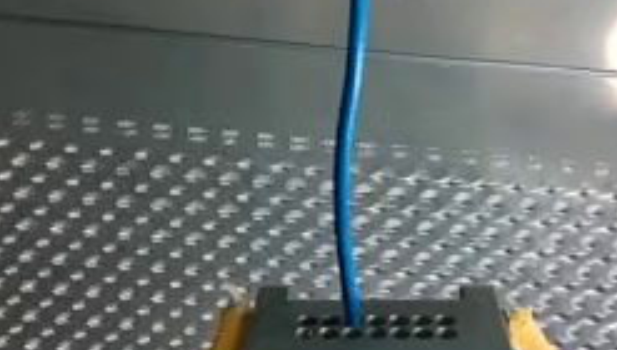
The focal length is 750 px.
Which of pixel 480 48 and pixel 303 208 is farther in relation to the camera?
pixel 303 208

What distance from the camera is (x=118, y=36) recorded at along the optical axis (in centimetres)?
43.7

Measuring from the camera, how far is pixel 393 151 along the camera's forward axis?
1.448 ft

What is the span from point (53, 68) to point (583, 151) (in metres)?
0.308

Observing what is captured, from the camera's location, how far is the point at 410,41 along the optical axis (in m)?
0.425

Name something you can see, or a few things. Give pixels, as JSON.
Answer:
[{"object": "cable", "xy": [348, 158]}]

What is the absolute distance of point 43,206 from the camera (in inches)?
18.33

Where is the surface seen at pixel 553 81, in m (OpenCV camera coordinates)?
(0.139, -0.053, 0.424)

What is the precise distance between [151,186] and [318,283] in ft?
0.383

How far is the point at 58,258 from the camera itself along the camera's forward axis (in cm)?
47.4

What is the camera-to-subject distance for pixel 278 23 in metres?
0.429

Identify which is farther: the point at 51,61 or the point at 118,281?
the point at 118,281

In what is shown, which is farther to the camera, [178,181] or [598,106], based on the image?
[178,181]

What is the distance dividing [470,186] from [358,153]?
70 millimetres

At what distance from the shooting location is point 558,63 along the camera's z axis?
1.385 feet

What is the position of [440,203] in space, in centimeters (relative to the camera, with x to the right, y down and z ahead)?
(7.9, 1.7, 44.6)

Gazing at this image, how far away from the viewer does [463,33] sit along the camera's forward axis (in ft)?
1.385

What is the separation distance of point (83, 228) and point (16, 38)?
0.114 meters
